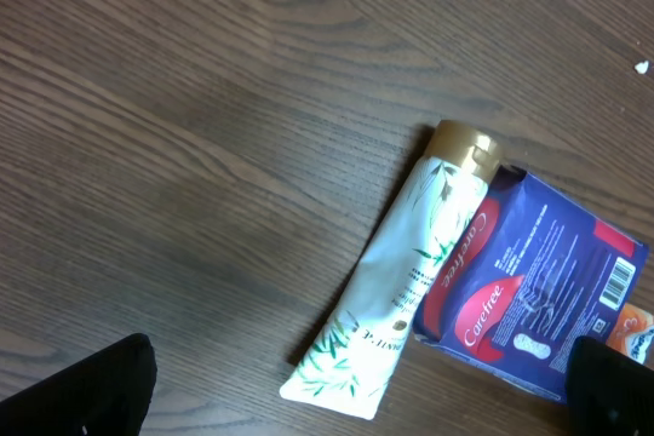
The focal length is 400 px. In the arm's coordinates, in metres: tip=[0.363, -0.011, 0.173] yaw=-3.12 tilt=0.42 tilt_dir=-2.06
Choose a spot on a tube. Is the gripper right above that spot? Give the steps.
Tube: pixel (338, 380)
Spot straight below the gripper: (297, 244)
Gap right in the picture ≈ 0.024 m
Gap up in the picture ≈ -0.088 m
Picture right, in the arm's axes = (cos(yaw), sin(yaw)) = (cos(-3.12), sin(-3.12)) = (-1.000, -0.022)
Picture up, in the arm's axes = (-sin(yaw), cos(yaw)) = (0.022, -1.000)
Move = gap right × picture right + gap up × picture up = 0.024 × (-1.000, -0.022) + (-0.088) × (0.022, -1.000) = (-0.026, 0.087) m
New position = tip + move = (0.363, -0.011) + (-0.026, 0.087) = (0.337, 0.076) m
Length of the move = √((-0.026)² + 0.087²) = 0.091 m
Lined up (within 0.02 m)? 0.091 ≥ 0.02, so no
